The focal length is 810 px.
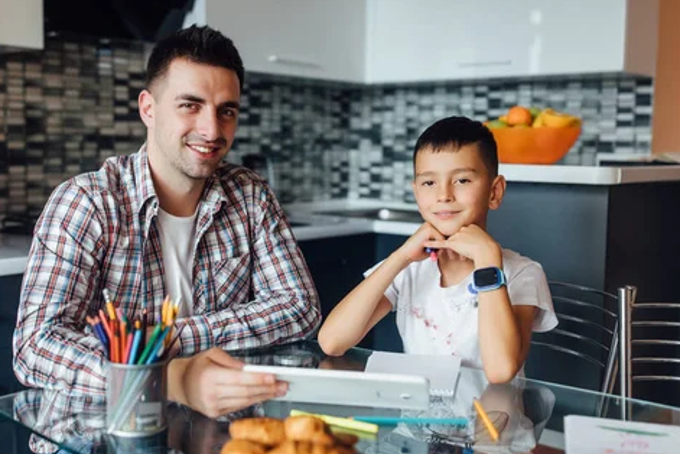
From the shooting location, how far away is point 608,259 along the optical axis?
6.82 ft

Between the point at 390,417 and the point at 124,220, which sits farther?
the point at 124,220

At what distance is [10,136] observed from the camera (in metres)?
2.62

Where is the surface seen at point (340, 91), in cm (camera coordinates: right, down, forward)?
(0, -65, 386)

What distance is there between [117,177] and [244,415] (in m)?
0.70

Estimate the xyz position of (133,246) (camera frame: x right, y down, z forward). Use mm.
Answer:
(-402, 38, 1555)

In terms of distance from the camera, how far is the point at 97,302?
1524 mm

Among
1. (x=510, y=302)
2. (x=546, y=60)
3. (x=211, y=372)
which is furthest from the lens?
(x=546, y=60)

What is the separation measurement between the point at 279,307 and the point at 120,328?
616 mm

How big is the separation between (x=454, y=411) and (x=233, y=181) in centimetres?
81

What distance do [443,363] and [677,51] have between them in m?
2.30

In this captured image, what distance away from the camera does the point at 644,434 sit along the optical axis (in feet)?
3.55

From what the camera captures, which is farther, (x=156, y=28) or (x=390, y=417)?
(x=156, y=28)

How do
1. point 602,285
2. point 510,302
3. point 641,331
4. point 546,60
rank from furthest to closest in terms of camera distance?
point 546,60
point 641,331
point 602,285
point 510,302

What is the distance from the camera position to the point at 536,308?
61.1 inches

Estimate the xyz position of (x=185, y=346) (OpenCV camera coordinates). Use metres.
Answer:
(-0.28, 0.22, 1.46)

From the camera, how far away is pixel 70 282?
4.63 ft

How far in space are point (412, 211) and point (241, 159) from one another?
80 cm

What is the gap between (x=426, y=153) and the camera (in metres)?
1.51

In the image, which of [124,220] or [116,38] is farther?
[116,38]

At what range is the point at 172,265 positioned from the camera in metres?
1.65

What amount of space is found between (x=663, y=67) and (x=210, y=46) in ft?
6.96

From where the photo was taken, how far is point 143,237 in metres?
1.57
